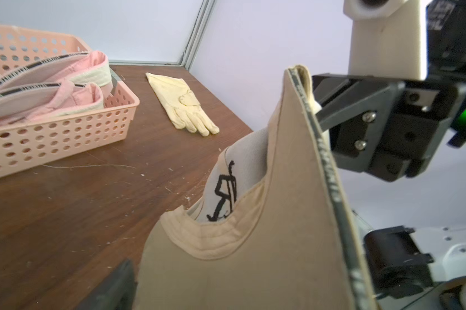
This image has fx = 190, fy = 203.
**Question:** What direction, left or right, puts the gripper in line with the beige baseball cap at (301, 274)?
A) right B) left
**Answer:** A)

